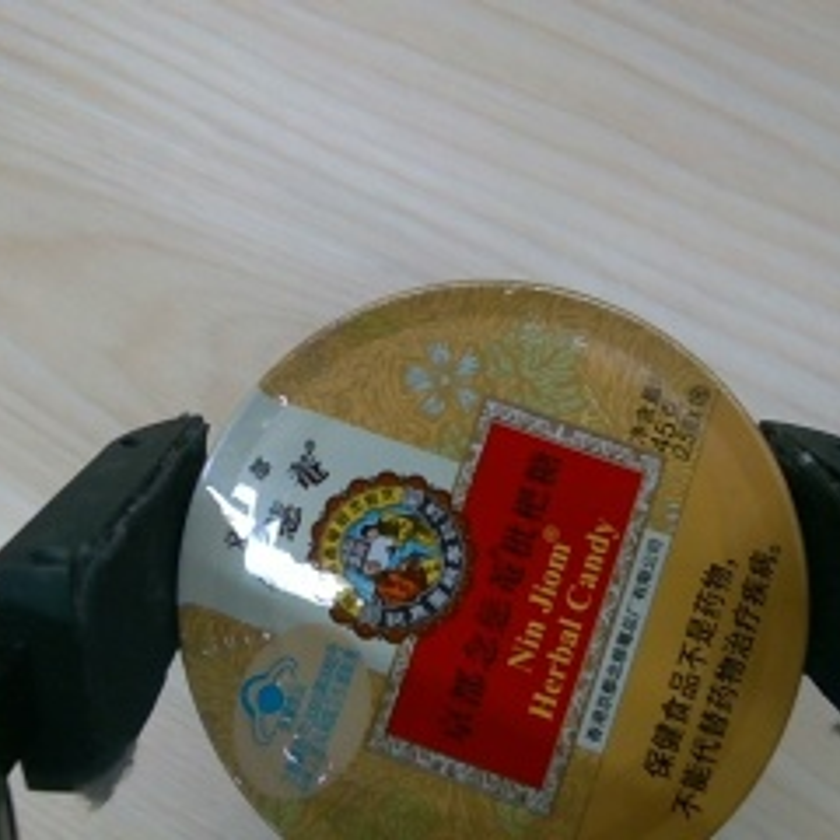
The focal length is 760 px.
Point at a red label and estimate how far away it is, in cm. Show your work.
Location: (551, 498)
Endpoints: (462, 762), (571, 448)
Size in the image = sqrt((571 - 462)^2 + (762 - 448)^2) = 332 px
Physical size: about 3.2 cm
Distance from the camera = focal length * physical size / size in the image = 760 * 3.2 / 332 = 7.3 cm
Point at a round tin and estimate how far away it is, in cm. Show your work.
Location: (498, 621)
Endpoints: (187, 559), (803, 559)
Size in the image = 803 - 187 = 616 px
Physical size: about 6.0 cm
Distance from the camera = focal length * physical size / size in the image = 760 * 6.0 / 616 = 7.4 cm
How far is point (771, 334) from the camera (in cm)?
16.5
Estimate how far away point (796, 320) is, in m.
0.166
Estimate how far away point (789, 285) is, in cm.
16.8
